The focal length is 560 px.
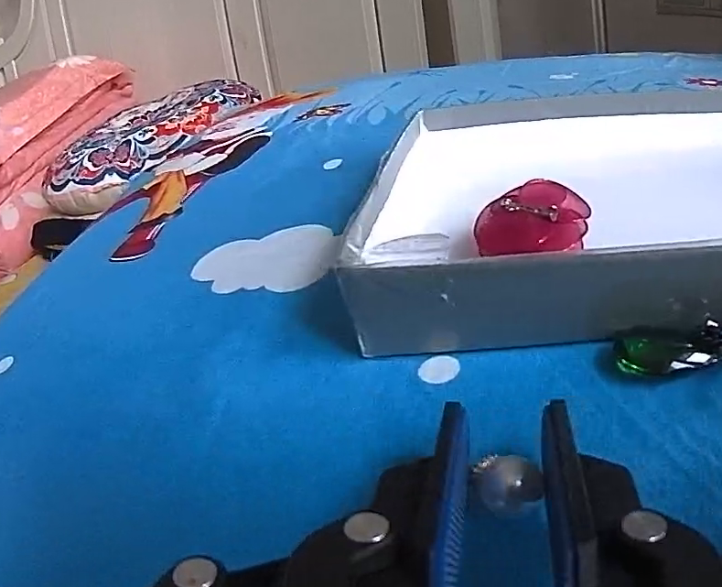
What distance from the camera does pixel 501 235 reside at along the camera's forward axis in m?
0.187

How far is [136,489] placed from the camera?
6.05 inches

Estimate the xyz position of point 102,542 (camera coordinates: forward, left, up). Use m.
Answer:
(0.139, 0.078, -0.069)

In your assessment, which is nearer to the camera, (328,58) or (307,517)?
(307,517)

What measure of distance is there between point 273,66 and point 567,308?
1007 millimetres

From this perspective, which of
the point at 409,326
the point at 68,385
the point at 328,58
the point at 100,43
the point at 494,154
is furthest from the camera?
the point at 100,43

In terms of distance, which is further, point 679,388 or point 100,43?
point 100,43

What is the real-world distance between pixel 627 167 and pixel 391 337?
0.525 ft

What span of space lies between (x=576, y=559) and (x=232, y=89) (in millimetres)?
860

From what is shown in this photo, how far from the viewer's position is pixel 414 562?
0.249ft

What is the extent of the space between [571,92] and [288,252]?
0.946 feet

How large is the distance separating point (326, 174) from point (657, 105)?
0.659 ft

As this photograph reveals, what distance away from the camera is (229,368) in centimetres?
19.5

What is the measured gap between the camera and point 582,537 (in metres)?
0.074

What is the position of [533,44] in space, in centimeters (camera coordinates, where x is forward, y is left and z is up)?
(84.4, -26.9, 41.8)

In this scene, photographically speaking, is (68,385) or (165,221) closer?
(68,385)

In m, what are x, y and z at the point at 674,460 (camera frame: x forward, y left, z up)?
(0.116, -0.073, -0.041)

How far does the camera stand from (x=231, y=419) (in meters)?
0.172

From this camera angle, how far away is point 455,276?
15.7cm

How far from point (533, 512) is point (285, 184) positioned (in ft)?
0.888

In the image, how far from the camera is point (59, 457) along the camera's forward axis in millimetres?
174

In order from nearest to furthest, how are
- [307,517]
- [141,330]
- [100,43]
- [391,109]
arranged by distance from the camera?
[307,517] → [141,330] → [391,109] → [100,43]

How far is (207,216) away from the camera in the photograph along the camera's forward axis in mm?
332
